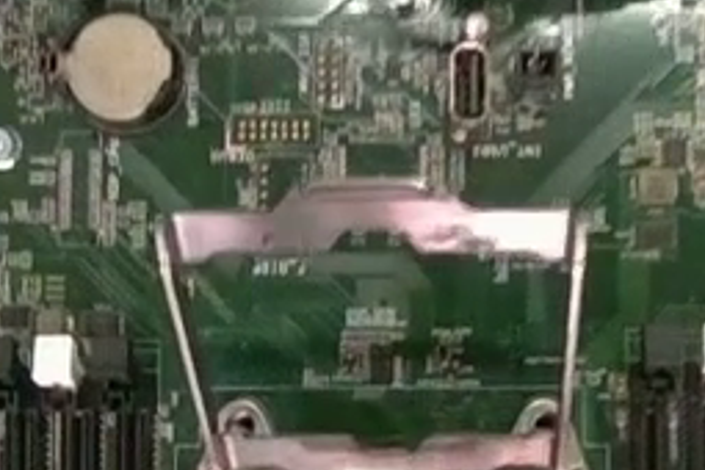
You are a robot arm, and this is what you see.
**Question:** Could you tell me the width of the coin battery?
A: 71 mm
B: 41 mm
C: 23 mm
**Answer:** C: 23 mm

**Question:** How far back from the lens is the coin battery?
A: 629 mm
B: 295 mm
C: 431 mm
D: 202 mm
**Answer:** D: 202 mm

